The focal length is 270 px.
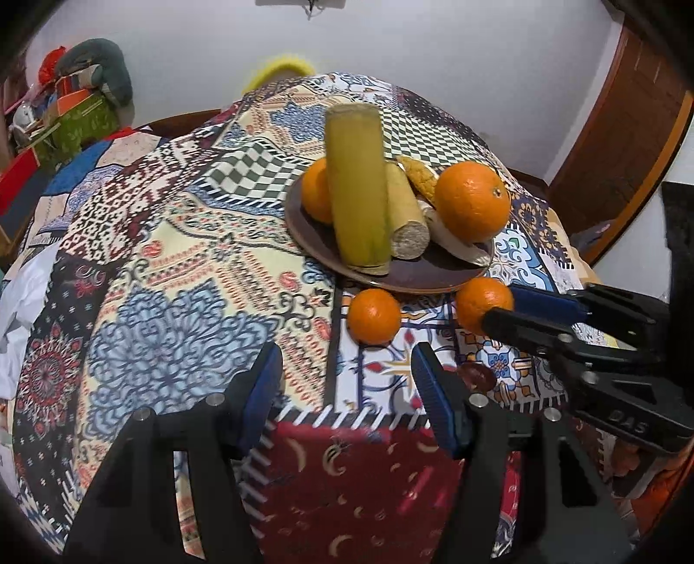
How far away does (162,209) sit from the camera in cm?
17.5

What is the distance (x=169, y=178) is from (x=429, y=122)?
1.580 ft

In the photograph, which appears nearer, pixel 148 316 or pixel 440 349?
pixel 148 316

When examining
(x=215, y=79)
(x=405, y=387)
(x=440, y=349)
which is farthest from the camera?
(x=215, y=79)

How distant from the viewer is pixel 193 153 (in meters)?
0.26

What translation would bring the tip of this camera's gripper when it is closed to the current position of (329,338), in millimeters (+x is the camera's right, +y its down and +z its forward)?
(-11, 1, 28)

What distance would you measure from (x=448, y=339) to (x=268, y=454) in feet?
0.44

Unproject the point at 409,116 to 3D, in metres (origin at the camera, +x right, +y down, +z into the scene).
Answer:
(0.120, -0.320, 0.444)

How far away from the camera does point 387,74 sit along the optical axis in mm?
1067

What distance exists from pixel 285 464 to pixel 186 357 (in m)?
0.08

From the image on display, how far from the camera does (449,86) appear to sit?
1.12m

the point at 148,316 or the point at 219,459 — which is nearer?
the point at 219,459

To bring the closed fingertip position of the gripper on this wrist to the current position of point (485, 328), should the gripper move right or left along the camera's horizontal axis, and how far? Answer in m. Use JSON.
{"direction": "right", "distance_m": 0.074}

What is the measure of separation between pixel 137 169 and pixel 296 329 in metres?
0.27

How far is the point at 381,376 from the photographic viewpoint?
0.15 meters

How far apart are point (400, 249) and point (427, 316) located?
0.178 ft

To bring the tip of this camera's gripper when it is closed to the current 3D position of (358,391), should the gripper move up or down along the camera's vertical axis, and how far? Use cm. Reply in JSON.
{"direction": "down", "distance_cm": 2.8}

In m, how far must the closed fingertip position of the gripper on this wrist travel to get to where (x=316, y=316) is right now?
0.04

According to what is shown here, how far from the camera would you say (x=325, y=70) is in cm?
101.5

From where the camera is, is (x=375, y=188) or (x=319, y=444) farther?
(x=375, y=188)

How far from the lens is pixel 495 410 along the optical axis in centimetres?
6.7

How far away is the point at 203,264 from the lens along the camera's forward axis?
0.17m

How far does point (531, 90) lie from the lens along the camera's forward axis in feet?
3.51

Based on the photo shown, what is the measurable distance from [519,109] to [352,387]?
1949 millimetres

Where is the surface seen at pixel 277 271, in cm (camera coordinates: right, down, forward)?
(-4.7, -0.5, 17.5)

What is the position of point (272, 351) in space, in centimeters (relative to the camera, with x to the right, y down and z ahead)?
(-3.2, 3.0, 10.6)

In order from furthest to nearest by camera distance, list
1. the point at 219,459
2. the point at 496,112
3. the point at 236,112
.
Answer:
1. the point at 496,112
2. the point at 236,112
3. the point at 219,459
